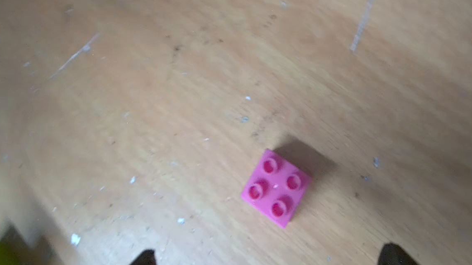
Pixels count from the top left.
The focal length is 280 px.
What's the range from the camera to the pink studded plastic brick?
6.3 inches

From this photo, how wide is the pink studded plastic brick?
1.2 inches

